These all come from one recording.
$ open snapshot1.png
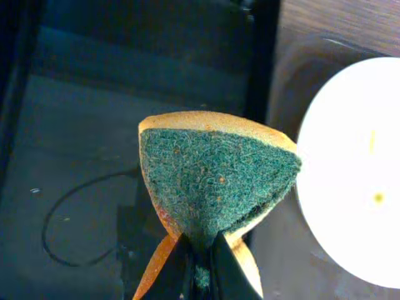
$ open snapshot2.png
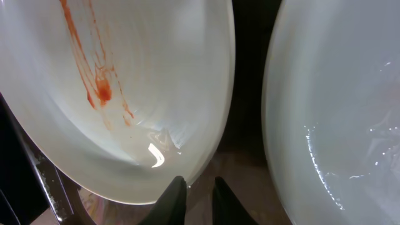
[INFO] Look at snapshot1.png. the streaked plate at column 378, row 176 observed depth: 0.24 m
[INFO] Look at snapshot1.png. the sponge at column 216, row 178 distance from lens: 0.08 m
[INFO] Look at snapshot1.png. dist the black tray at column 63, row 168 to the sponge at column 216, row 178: 0.15 m
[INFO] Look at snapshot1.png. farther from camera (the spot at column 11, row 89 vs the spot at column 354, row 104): The spot at column 354, row 104
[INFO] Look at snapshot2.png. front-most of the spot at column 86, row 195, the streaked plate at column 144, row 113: The streaked plate at column 144, row 113
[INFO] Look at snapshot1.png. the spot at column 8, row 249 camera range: 0.19 m
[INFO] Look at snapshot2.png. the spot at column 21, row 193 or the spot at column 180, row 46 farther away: The spot at column 21, row 193
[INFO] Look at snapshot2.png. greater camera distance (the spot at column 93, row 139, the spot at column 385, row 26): The spot at column 93, row 139
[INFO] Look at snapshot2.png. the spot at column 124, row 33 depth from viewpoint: 0.11 m
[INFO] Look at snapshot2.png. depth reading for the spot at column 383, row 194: 0.08 m
